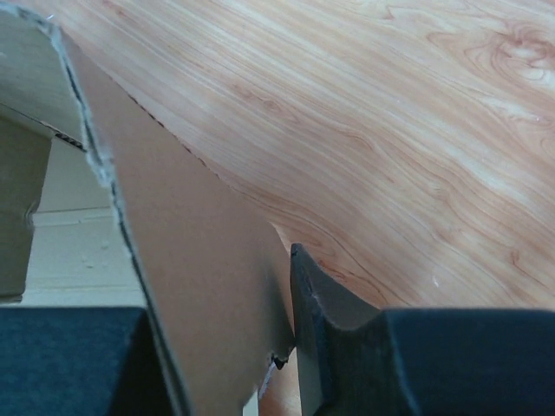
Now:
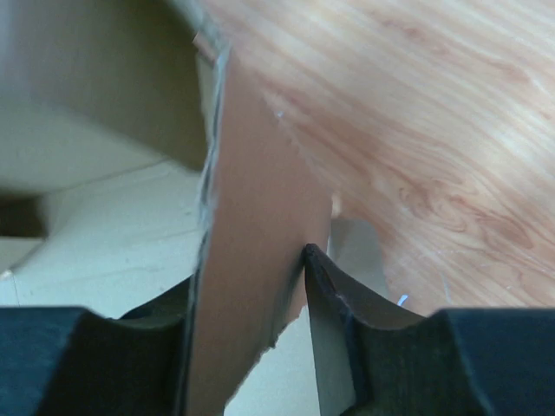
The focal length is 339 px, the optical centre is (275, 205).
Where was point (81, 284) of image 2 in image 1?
out of view
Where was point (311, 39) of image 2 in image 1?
[182, 110]
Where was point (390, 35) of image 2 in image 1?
[251, 107]
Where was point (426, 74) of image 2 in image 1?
[283, 141]
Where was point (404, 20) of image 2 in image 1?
[263, 93]
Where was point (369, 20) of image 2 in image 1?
[233, 93]
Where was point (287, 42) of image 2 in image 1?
[161, 112]
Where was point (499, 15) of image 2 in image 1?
[342, 89]
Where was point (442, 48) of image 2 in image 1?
[297, 118]
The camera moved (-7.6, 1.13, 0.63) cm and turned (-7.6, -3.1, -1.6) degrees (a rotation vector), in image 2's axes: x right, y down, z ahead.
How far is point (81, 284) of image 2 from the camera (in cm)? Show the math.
Same point in image 1: out of view, so can't triangulate
Depth by eye: about 27.8 cm
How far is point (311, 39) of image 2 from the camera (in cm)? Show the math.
Same point in image 1: (182, 110)
Lens distortion: small
Without the rotation = (182, 110) rotated by (7.6, 3.1, 1.6) degrees = (201, 59)
Parallax in x = 201 - 311 = -110 px
Pixels from centre = 201 - 275 = -74 px
Depth = (focal length * move right - pixels from centre * move ahead) / parallax = (339 * (-7.6) - (-74) * 0.63) / (-110) = (-2576.4 - (-46.62)) / (-110) = -2529.78 / (-110) = 23.0 cm
